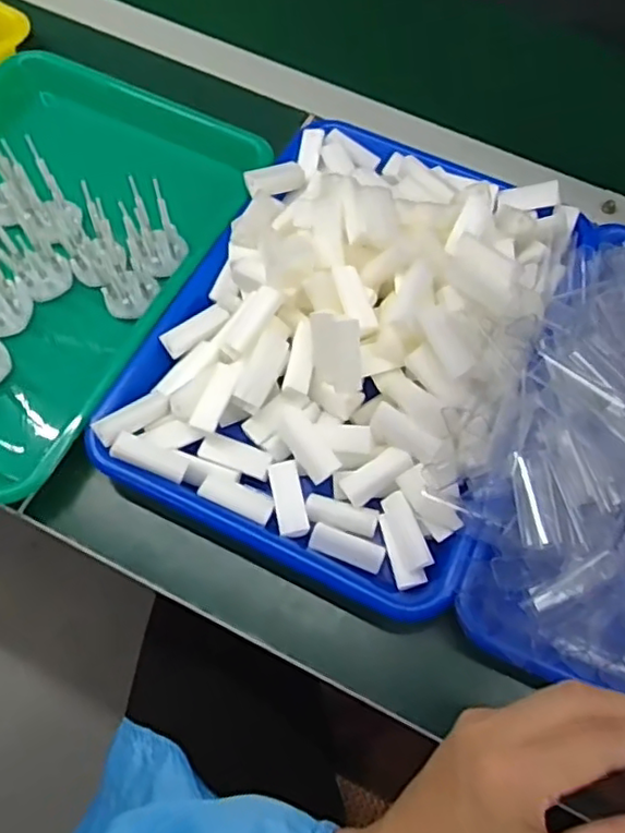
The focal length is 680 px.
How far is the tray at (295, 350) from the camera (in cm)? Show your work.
Endpoints: (396, 146), (261, 554)
True span ~ 29.0 cm
Apparent span = sqrt((396 - 261)**2 + (554 - 146)**2) = 430 px
Distance from the camera = focal length * true span / apparent span = 680 * 29.0 / 430 = 45.9 cm
